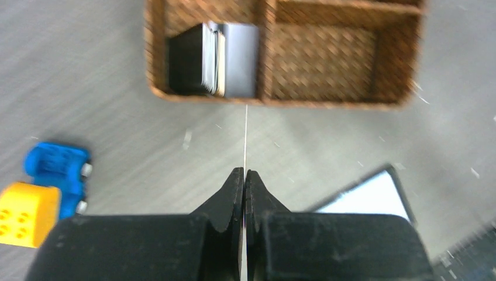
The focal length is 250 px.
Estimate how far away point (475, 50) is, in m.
0.338
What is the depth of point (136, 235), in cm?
3.2
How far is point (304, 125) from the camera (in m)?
0.329
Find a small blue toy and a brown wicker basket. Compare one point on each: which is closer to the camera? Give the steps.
Small blue toy: at (57, 165), depth ≈ 27.9 cm
Brown wicker basket: at (340, 44), depth ≈ 31.3 cm
Comparison: 27.9 < 31.3
Answer: small blue toy
